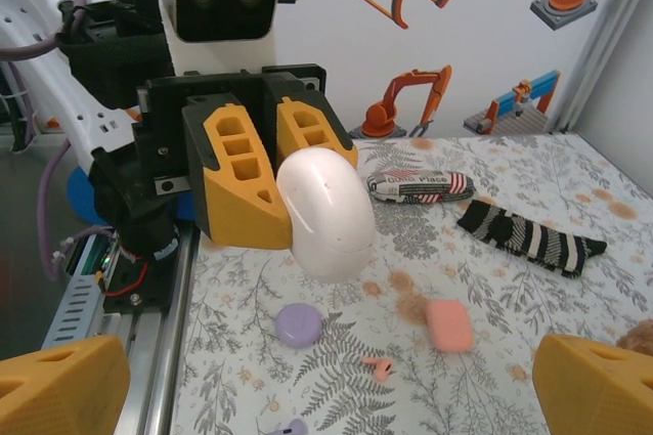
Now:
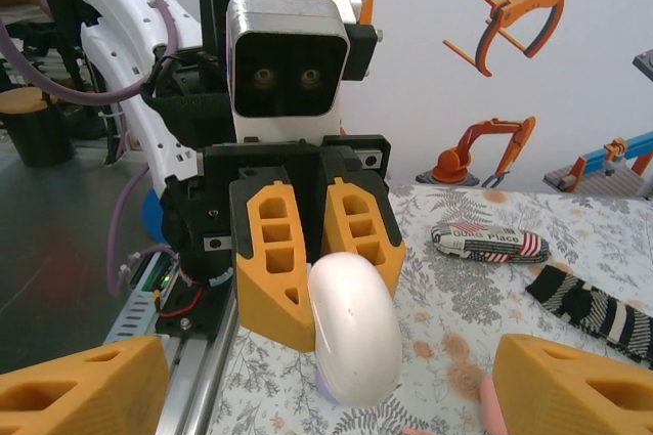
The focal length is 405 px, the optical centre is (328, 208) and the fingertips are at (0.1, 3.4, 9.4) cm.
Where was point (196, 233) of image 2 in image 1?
[144, 181]
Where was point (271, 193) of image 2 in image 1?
[225, 114]
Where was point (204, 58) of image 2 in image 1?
[119, 8]
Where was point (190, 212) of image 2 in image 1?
[140, 152]
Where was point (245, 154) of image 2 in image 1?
[190, 82]
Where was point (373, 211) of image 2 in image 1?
[322, 123]
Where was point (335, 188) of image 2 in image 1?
[284, 106]
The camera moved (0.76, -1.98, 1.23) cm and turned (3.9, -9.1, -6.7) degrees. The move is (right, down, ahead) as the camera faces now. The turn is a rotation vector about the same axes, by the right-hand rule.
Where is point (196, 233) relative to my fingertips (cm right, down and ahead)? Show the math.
Match in image 1: (144, 181)
Lens distortion: small
Without the rotation = (144, 181) rotated by (-3.9, 9.1, 6.7) degrees = (220, 193)
Disparity in y = 193 − 233 = -40 px
Pixels from centre = 193 − 208 = -15 px
Depth = (focal length × move down − pixels from centre × move ahead) ÷ disparity = (405 × (-1.98) − (-15) × 1.23) ÷ (-40) = (-801.9 − (-18.45)) ÷ (-40) = -783.45 ÷ (-40) = 19.6 cm
Right of the camera = (x − centre x) × depth ÷ focal length = (196 − 328) × 19.6 ÷ 405 = -6.4 cm
Down from the camera = (y − centre y) × depth ÷ focal length = (233 − 208) × 19.6 ÷ 405 = 1.2 cm
From the fingertips = (right, down, depth) − fingertips = (-6.4, 1.2, 19.6) − (0.1, 3.4, 9.4) = (-6.5, -2.2, 10.2) cm
Would the fingertips close on that exact spot? no
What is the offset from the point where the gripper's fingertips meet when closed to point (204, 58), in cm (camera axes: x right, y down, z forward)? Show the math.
Match in image 1: (119, 8)
Lens distortion: small
Without the rotation = (119, 8) rotated by (-3.9, 9.1, 6.7) degrees = (220, 35)
Disparity in y = 35 − 58 = -23 px
Pixels from centre = 35 − 208 = -173 px
Depth = (focal length × move down − pixels from centre × move ahead) ÷ disparity = (405 × (-1.98) − (-173) × 1.23) ÷ (-23) = (-801.9 − (-212.79)) ÷ (-23) = -589.11 ÷ (-23) = 25.6 cm
Right of the camera = (x − centre x) × depth ÷ focal length = (204 − 328) × 25.6 ÷ 405 = -7.8 cm
Down from the camera = (y − centre y) × depth ÷ focal length = (58 − 208) × 25.6 ÷ 405 = -9.5 cm
From the fingertips = (right, down, depth) − fingertips = (-7.8, -9.5, 25.6) − (0.1, 3.4, 9.4) = (-7.9, -12.9, 16.2) cm
Would the fingertips close on that exact spot? no
